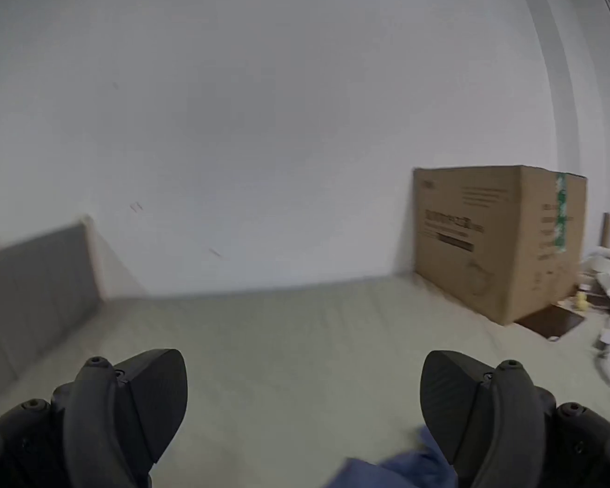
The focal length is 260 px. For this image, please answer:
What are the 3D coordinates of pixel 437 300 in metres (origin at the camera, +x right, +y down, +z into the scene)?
(0.499, 0.216, 0.906)

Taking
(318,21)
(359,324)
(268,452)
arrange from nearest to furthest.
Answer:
(268,452)
(359,324)
(318,21)

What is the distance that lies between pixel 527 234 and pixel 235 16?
1397mm

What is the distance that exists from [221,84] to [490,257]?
1198 millimetres

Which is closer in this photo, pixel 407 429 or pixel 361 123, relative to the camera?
pixel 407 429

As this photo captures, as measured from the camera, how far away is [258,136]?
3.299ft

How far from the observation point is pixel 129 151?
3.011ft

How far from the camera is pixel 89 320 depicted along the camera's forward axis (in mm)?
779

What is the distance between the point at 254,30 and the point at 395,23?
0.697 meters

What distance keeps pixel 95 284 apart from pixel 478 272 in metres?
1.547

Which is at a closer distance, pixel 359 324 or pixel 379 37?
pixel 359 324

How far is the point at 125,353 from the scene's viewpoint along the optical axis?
0.615 metres

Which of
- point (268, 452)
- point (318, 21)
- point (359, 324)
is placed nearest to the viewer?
point (268, 452)

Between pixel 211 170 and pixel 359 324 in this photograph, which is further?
pixel 211 170

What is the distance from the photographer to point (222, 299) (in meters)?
1.014

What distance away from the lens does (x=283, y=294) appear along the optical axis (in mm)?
1057

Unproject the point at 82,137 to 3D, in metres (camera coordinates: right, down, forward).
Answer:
(-1.010, -0.468, 0.851)

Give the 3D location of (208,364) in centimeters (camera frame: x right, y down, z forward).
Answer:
(-24.8, 31.4, 61.3)

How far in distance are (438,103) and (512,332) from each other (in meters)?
1.085

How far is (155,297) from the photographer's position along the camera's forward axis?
1022mm

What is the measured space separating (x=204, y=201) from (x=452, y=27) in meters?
1.608

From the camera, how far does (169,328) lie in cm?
78.3

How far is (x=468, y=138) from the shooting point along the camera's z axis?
1158 millimetres
